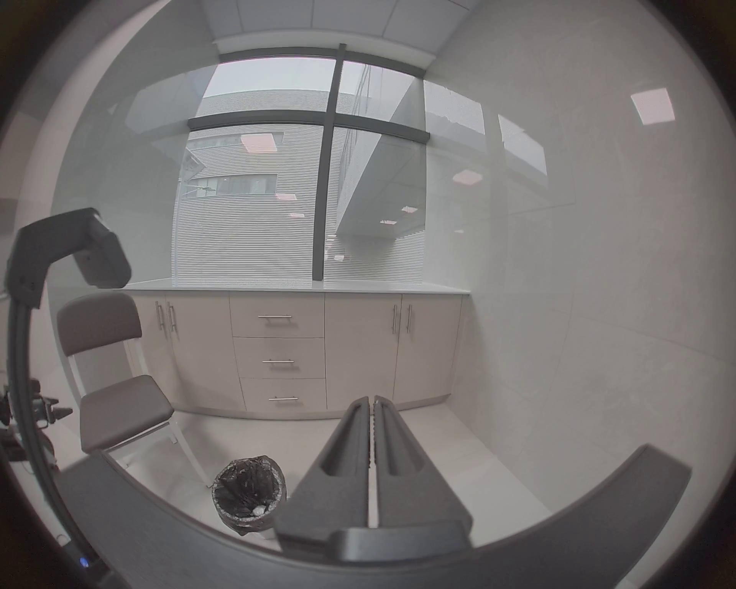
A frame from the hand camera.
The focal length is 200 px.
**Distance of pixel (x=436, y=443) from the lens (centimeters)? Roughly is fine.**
roughly 89 cm

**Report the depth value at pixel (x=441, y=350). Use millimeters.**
roughly 1098 mm

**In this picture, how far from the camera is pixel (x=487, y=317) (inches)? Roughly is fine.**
roughly 37 in

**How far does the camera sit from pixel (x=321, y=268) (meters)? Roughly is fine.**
roughly 1.31 m

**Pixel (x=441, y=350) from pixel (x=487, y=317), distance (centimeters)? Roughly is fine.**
roughly 32 cm

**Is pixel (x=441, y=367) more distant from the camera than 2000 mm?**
no

